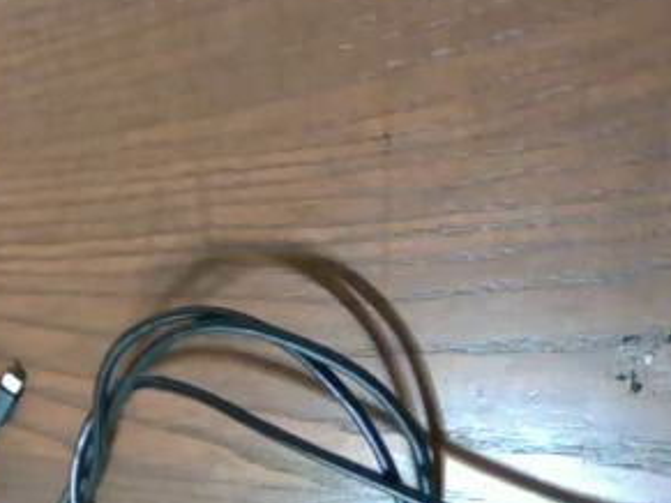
(1) For this image, determine the depth of the spot at x=240, y=398. In mm, please.
Solution: 262 millimeters
(2) How long would a straight line from the spot at x=669, y=252 to the spot at x=240, y=326 be? In mm, please.
Solution: 132 millimeters
(3) Tell me how far into the scene the spot at x=413, y=266 sits, measured from the camera. In mm, please.
Solution: 227 millimeters
(4) depth of the spot at x=446, y=428
In mm, please.
Solution: 230 millimeters
(5) Judging by depth only, is the spot at x=669, y=252 nearer to the viewer than the spot at x=298, y=190? Reply YES or NO.
Solution: YES
(6) Taking 100 millimeters as the threshold, is the spot at x=240, y=326 beyond it from the camera? Reply YES or NO.
Solution: YES
